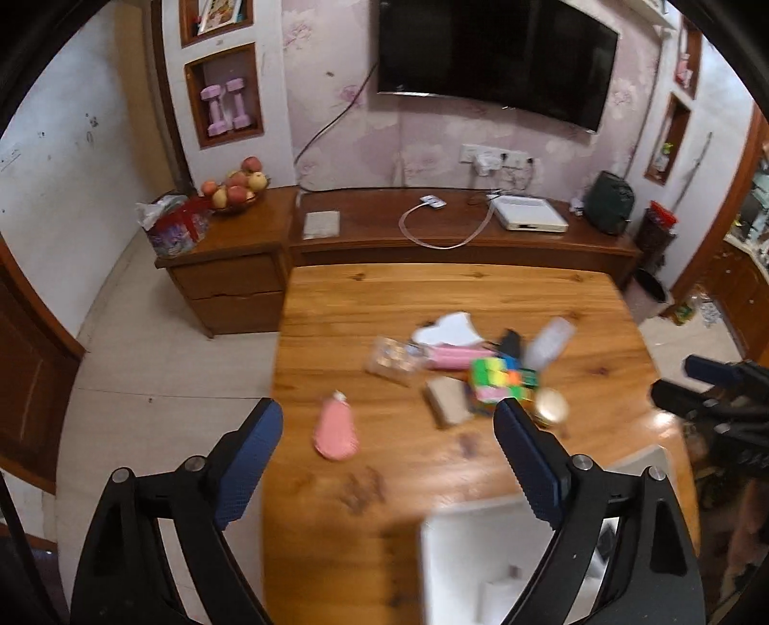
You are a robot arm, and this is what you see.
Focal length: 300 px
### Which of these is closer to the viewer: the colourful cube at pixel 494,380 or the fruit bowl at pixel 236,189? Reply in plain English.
The colourful cube is closer.

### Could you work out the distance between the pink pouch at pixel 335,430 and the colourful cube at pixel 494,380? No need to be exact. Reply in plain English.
Best guess: 18cm.

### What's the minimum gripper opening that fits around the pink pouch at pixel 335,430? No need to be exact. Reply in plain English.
roughly 4cm

